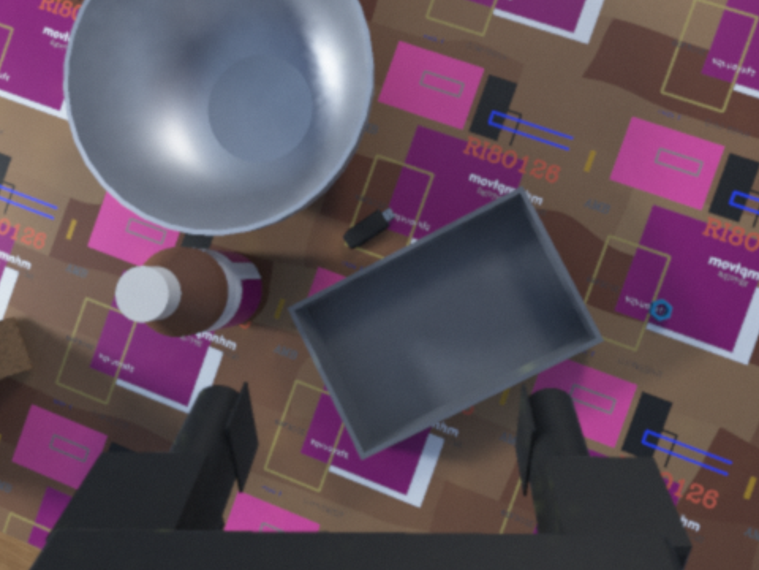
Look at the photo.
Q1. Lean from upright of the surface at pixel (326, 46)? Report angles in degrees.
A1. 48 degrees

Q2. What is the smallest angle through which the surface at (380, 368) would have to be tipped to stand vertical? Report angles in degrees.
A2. 90 degrees

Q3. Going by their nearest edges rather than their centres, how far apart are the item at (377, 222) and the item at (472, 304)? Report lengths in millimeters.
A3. 18 millimetres

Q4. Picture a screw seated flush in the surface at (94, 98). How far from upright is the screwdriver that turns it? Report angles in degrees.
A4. 73 degrees

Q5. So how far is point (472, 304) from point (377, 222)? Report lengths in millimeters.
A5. 89 millimetres

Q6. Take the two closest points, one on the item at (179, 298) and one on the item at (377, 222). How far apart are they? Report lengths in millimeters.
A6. 64 millimetres

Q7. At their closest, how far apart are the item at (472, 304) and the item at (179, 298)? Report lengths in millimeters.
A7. 26 millimetres

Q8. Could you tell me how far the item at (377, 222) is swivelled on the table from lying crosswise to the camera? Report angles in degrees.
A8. 34 degrees

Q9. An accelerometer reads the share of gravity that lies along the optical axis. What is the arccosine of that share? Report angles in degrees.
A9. 10 degrees

